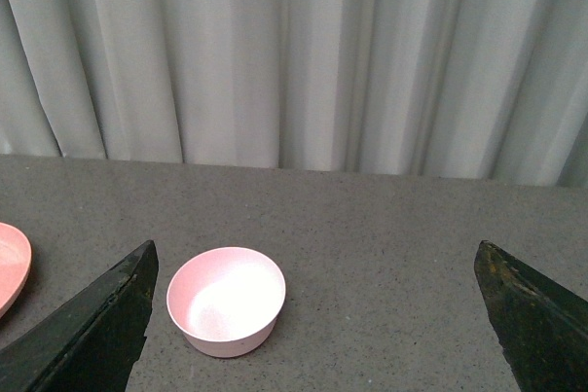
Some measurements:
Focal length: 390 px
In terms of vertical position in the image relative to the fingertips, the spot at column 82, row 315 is further down.
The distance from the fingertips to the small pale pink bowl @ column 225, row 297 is 0.384 meters.
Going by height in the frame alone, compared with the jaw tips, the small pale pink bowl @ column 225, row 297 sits lower.
